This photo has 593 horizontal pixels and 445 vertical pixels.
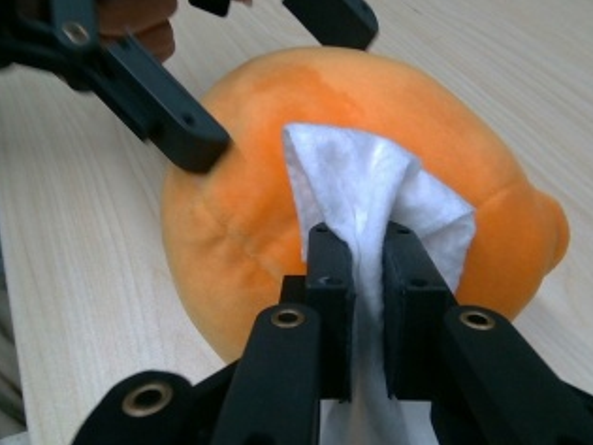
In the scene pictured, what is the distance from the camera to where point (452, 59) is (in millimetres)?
306

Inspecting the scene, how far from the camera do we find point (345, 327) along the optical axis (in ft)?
0.24

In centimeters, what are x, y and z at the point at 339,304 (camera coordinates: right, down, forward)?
(0.8, 1.5, 7.3)

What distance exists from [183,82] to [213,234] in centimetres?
23.2

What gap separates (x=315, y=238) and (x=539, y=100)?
0.26m

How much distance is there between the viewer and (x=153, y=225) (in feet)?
0.76

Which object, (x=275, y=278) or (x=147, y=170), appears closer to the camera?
(x=275, y=278)

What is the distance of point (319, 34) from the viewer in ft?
0.56

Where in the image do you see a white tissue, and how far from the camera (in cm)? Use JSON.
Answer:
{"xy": [371, 197], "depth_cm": 9.6}

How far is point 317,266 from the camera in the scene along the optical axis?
0.261 ft

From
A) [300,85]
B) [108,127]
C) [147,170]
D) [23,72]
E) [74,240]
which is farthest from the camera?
[23,72]

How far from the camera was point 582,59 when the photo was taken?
0.30 meters

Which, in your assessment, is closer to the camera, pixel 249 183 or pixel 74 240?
pixel 249 183

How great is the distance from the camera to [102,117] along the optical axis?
28.7 centimetres

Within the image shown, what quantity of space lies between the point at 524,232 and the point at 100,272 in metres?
0.20

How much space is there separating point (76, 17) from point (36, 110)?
0.22 metres

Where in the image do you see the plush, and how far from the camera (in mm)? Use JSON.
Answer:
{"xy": [266, 212], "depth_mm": 104}

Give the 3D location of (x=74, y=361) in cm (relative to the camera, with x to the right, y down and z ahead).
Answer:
(-10.0, 6.2, 18.9)

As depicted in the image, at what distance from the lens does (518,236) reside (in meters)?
0.11
